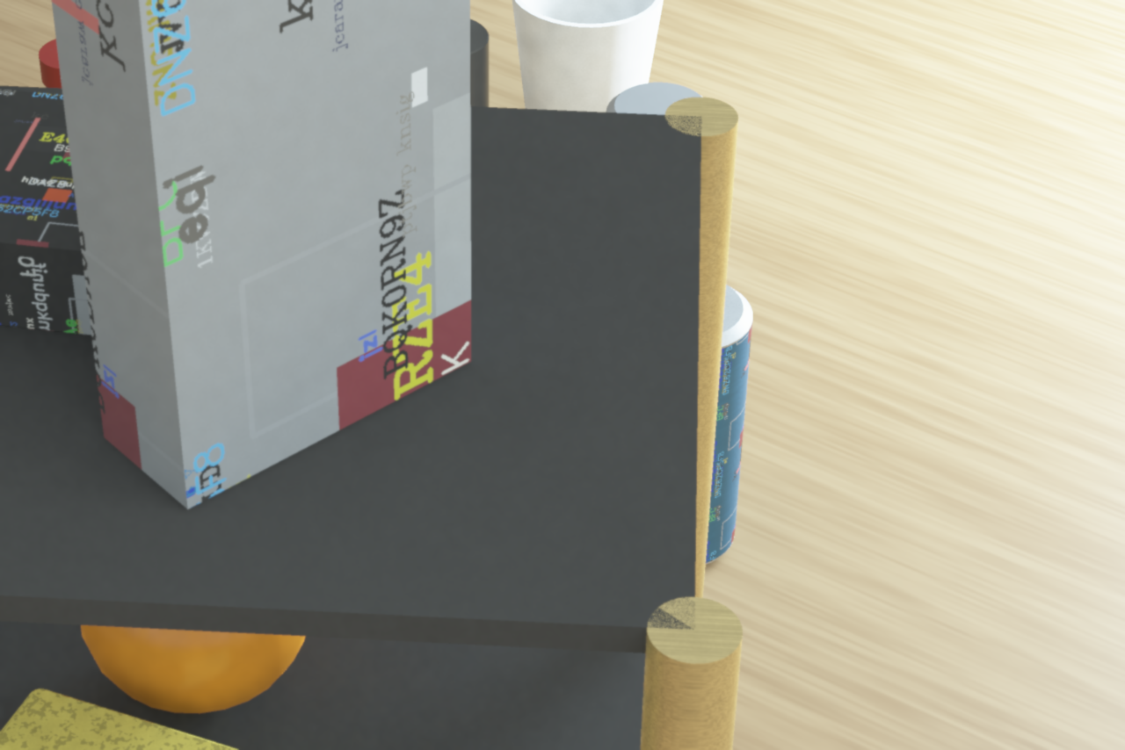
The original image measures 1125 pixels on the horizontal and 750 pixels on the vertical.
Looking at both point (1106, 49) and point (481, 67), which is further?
point (1106, 49)

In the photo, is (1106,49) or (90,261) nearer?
(90,261)

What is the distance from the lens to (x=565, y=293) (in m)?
0.674

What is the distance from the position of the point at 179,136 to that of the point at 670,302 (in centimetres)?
17.4

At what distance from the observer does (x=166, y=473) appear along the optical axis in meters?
0.602

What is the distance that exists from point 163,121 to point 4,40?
1.017m

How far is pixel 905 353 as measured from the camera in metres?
1.286

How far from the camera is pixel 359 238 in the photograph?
1.958ft

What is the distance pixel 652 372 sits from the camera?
2.126ft

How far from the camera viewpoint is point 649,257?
688mm

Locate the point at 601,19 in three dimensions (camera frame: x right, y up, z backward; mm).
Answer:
(22, 199, -1406)

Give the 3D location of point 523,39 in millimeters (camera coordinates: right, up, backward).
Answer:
(-21, 181, -1354)

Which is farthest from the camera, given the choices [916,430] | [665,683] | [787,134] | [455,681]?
[787,134]

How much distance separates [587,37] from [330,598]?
78.6cm

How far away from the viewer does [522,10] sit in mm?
1339

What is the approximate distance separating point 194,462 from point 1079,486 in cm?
69.8

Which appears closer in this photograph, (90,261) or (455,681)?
(90,261)

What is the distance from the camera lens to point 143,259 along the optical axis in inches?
22.19

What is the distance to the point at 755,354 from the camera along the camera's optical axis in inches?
50.52

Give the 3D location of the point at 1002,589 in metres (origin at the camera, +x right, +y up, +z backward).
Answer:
(0.201, -0.098, -1.148)

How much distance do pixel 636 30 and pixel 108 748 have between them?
0.680 meters

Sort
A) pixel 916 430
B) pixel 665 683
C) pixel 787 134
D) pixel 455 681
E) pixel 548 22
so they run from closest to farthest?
pixel 665 683
pixel 455 681
pixel 916 430
pixel 548 22
pixel 787 134

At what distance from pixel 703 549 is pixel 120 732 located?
207 millimetres
